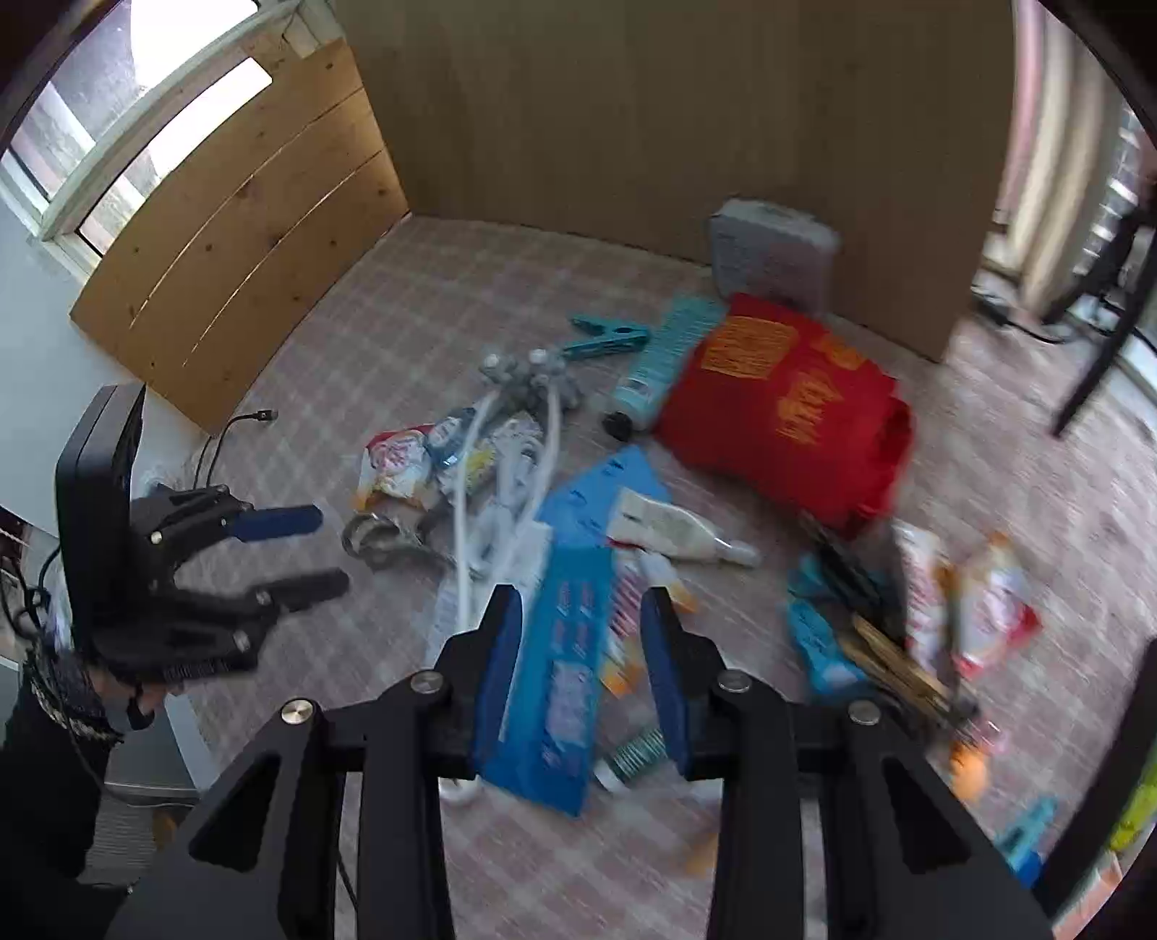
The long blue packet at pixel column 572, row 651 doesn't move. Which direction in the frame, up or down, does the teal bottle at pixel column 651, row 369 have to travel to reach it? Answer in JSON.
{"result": "down"}
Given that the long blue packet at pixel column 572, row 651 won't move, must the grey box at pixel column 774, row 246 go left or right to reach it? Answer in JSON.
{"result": "left"}
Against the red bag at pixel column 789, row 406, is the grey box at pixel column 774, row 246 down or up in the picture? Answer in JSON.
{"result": "up"}
